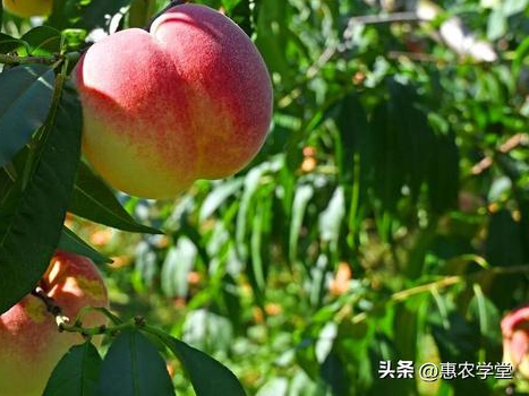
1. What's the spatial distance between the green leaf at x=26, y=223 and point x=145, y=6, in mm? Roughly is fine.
270 millimeters
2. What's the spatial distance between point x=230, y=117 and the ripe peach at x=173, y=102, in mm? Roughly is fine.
25 millimeters
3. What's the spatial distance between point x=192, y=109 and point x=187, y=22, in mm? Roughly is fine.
38 millimeters
